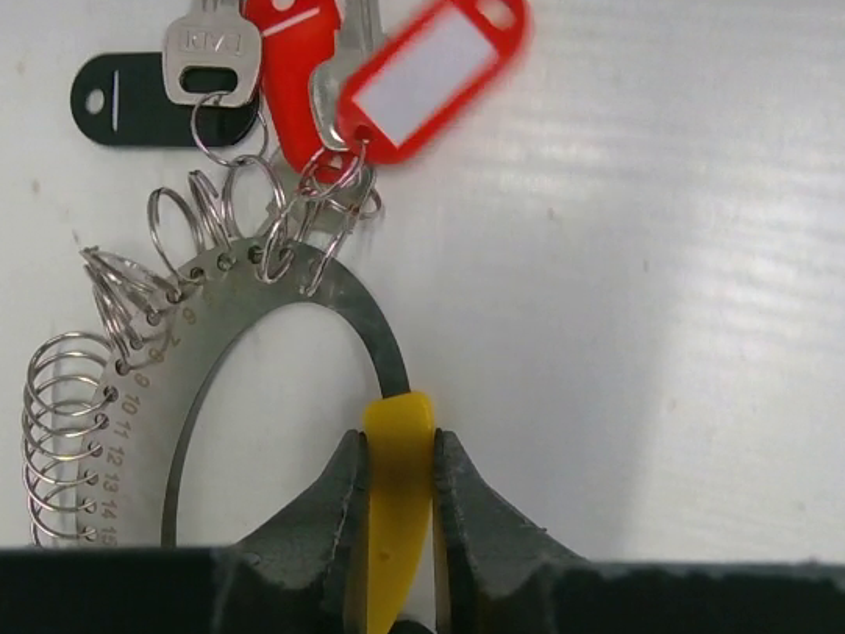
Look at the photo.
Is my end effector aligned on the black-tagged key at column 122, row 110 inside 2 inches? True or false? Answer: False.
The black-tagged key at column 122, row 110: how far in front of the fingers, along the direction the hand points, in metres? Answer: 0.060 metres in the pointing direction.
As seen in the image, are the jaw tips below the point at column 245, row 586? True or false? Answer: False.
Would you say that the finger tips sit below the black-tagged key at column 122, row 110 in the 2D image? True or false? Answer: True.
